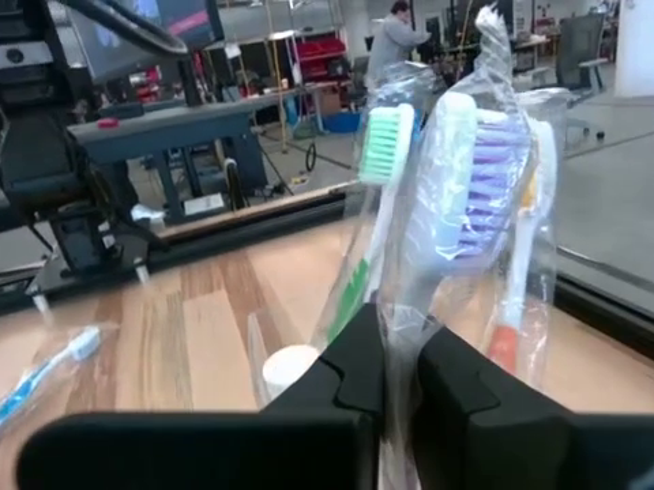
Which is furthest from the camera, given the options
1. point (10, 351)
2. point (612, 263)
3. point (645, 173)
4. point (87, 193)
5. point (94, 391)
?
point (645, 173)

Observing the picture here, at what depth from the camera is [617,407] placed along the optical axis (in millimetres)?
234

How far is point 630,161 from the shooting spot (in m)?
3.314

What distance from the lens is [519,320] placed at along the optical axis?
0.447ft

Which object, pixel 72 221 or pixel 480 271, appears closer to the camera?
pixel 480 271

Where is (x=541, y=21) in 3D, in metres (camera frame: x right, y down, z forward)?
(2.413, -2.515, 4.828)

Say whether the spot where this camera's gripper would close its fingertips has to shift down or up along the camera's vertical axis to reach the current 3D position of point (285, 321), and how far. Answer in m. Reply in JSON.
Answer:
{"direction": "down", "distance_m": 0.048}

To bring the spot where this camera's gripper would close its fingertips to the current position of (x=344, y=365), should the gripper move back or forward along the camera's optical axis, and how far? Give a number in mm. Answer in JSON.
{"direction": "back", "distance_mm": 37}

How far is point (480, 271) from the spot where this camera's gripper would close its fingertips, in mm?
34

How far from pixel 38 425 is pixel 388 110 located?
1.058 ft

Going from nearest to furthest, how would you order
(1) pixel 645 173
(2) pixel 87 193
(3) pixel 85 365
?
(3) pixel 85 365 < (2) pixel 87 193 < (1) pixel 645 173

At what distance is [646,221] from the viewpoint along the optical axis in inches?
93.06

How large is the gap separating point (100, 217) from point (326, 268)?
0.891 feet

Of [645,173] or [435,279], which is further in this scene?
[645,173]

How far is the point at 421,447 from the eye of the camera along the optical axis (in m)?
0.080

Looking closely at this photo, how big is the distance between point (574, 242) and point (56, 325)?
2.420 meters

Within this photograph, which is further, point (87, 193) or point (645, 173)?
point (645, 173)

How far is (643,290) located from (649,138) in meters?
2.799

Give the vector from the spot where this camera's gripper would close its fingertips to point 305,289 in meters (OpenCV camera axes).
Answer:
(-0.036, 0.025, 0.328)

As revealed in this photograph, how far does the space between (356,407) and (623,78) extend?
655.8cm

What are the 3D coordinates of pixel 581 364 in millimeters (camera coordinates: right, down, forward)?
(161, 75, 270)

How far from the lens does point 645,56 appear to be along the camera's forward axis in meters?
4.902

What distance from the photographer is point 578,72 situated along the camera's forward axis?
362.6 centimetres

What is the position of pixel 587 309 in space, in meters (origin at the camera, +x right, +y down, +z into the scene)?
(0.186, 0.046, 0.304)

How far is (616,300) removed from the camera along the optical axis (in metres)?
0.294

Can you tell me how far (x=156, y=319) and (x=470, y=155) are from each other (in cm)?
40.8

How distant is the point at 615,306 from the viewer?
0.291m
